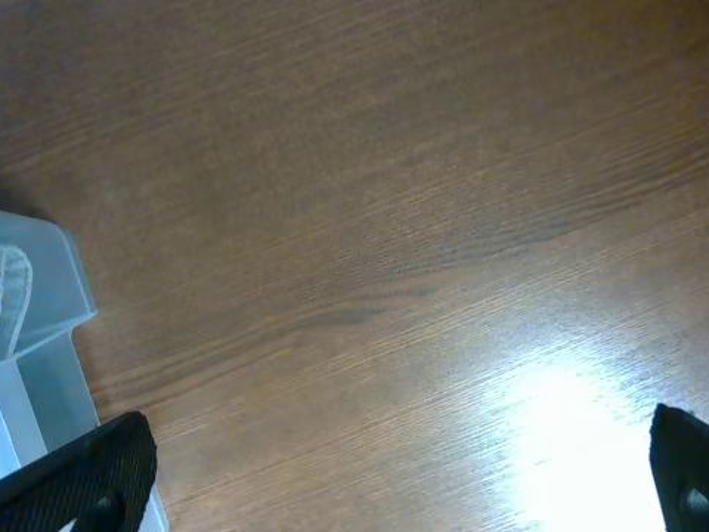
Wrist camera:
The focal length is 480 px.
Q: Estimate the straight-line distance from the gripper tips to the container at pixel column 24, row 398.
[A] 125 mm
[B] 197 mm
A: B
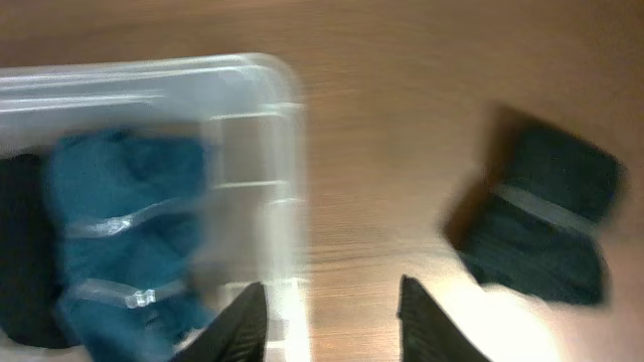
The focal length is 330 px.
Q: Estimate the straight-line distance from the gripper tips to the container at pixel column 226, row 97.
[A] 127 mm
[B] 272 mm
A: B
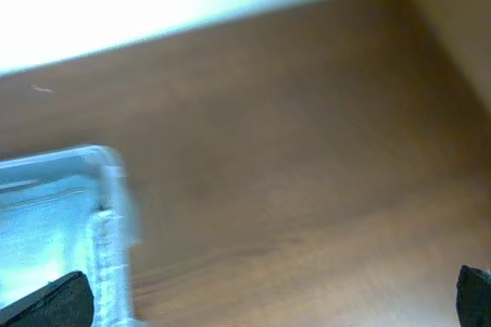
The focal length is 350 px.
Q: Estimate the straight-line distance from the gripper tips to the container at pixel column 32, row 212.
[A] 392 mm
[B] 604 mm
[C] 932 mm
[D] 254 mm
A: A
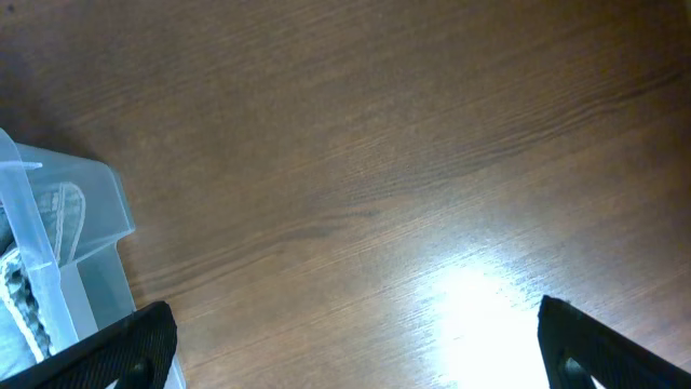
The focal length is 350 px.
Q: Estimate the straight-line distance from the gripper tips to the container at pixel column 70, row 295.
[A] 187 mm
[B] 110 mm
A: A
